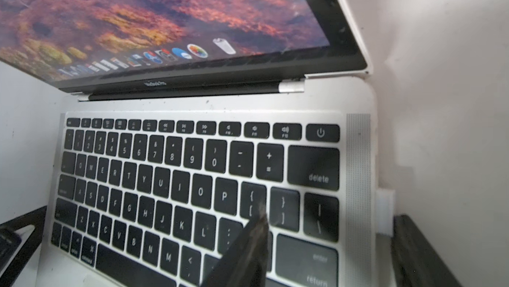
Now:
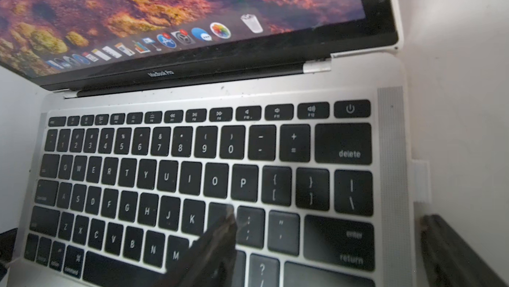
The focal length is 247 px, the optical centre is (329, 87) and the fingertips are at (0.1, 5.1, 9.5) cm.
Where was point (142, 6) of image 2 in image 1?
[123, 28]
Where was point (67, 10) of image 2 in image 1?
[62, 30]
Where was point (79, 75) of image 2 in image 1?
[88, 81]
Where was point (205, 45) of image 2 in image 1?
[188, 62]
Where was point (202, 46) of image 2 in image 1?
[185, 63]
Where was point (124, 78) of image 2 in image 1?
[126, 86]
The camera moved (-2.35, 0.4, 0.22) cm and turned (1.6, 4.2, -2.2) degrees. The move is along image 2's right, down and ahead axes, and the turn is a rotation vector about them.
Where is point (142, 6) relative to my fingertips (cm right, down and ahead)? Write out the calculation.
Same point in image 1: (123, 28)
Lens distortion: small
With the camera's turn undone = (123, 28) rotated by (-1.6, -4.2, 2.2) degrees = (94, 23)
Shift in x = 94 - 142 = -48 px
Pixels from centre = 94 - 329 = -235 px
Depth = (focal length * move right - pixels from centre * move ahead) / shift = (247 * (-2.35) - (-235) * 0.22) / (-48) = (-580.45 - (-51.7)) / (-48) = -528.75 / (-48) = 11.0 cm
Right of the camera ≈ -8.4 cm
Down from the camera ≈ -3.4 cm
Offset = (right, down, depth) - fingertips = (-8.4, -3.4, 11.0) - (0.1, 5.1, 9.5) = (-8.5, -8.5, 1.5) cm
Between the fingers? no
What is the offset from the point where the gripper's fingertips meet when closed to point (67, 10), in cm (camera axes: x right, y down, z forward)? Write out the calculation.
Same point in image 1: (62, 30)
Lens distortion: small
With the camera's turn undone = (62, 30) rotated by (-1.6, -4.2, 2.2) degrees = (24, 21)
Shift in x = 24 - 67 = -43 px
Pixels from centre = 24 - 329 = -305 px
Depth = (focal length * move right - pixels from centre * move ahead) / shift = (247 * (-2.35) - (-305) * 0.22) / (-43) = (-580.45 - (-67.1)) / (-43) = -513.35 / (-43) = 11.9 cm
Right of the camera ≈ -12.7 cm
Down from the camera ≈ -3.5 cm
Offset = (right, down, depth) - fingertips = (-12.7, -3.5, 11.9) - (0.1, 5.1, 9.5) = (-12.8, -8.6, 2.4) cm
Between the fingers? no
